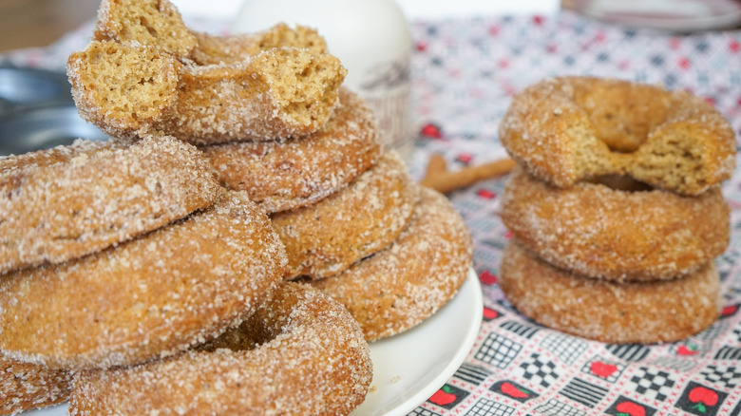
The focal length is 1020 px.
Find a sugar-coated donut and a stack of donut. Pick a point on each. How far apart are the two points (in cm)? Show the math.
Sugar-coated donut: pixel (204, 92), depth ≈ 31.0 cm
Stack of donut: pixel (616, 208), depth ≈ 34.9 cm
Difference in the image plane ≈ 13.9 cm
Depth difference = 34.9 − 31.0 = 3.9 cm
Distance = √(difference in the image plane² + depth difference²) = √(13.9² + 3.9²) = 14.4 cm
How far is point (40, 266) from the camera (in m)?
0.280
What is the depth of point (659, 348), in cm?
36.2
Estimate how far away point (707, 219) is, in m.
0.353
